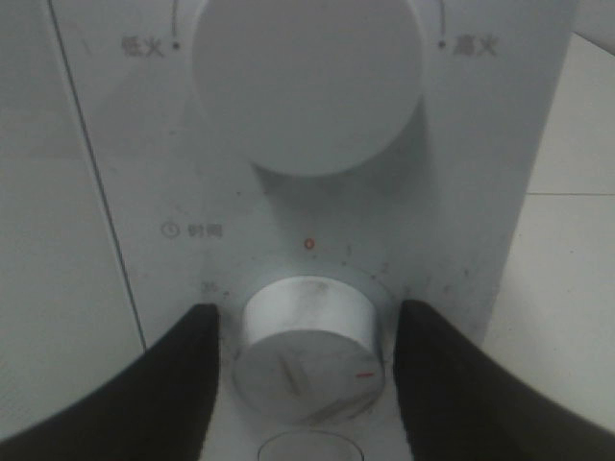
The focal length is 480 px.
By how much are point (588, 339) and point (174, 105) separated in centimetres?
26.6

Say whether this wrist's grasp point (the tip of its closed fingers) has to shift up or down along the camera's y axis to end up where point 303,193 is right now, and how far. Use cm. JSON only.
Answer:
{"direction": "up", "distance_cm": 3.5}

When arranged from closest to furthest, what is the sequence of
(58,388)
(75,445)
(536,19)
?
(75,445)
(536,19)
(58,388)

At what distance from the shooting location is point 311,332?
0.11 m

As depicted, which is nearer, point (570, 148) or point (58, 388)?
point (58, 388)

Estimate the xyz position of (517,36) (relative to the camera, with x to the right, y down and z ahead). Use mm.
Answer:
(38, -31, 87)

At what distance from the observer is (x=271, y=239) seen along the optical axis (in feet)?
0.37

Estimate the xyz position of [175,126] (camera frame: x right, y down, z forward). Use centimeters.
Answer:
(-2.7, -1.8, 9.9)

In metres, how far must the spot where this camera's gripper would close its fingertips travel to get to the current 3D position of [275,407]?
0.02

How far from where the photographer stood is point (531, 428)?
2.62 inches

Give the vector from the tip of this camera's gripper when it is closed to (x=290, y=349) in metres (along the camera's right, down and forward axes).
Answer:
(-0.004, 0.000, -0.010)

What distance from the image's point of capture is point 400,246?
0.370ft

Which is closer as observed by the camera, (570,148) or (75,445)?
(75,445)

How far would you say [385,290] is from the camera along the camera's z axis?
12.0cm

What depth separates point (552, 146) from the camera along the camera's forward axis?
470mm

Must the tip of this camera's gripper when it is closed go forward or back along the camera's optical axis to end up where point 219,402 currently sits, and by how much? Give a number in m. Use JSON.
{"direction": "forward", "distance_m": 0.027}

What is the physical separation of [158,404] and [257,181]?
4.9cm

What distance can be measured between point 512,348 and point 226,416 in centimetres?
17.7

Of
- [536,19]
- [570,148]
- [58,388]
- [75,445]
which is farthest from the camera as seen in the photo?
[570,148]

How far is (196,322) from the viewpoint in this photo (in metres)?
0.10

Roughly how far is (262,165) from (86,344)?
8.8 cm

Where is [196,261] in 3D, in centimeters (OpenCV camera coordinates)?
(-2.7, 1.2, 11.8)

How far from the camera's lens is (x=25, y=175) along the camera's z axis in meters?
0.11

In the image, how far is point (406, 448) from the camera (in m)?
0.16

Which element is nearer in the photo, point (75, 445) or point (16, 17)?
point (75, 445)

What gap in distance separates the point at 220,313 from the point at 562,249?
0.948 ft

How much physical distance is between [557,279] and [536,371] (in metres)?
0.08
